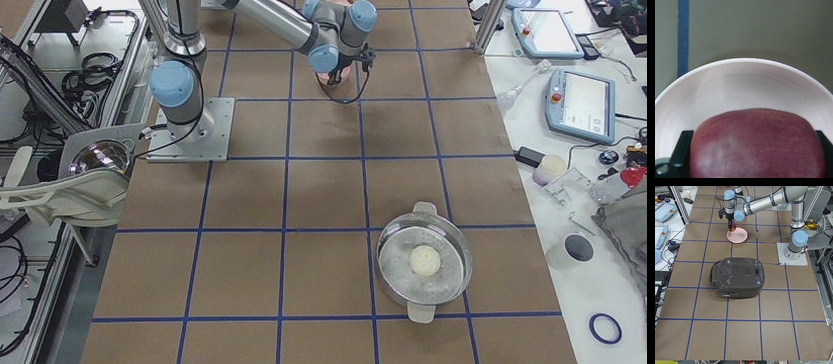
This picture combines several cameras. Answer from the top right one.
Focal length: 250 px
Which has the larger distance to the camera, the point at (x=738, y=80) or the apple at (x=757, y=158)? The point at (x=738, y=80), by depth.
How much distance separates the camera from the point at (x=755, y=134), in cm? The point at (x=755, y=134) sits about 12.3 centimetres away.
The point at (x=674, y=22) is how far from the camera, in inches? Approximately 8.8 inches.
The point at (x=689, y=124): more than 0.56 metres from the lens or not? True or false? False.
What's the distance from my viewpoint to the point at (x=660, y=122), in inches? Looks like 9.0 inches.
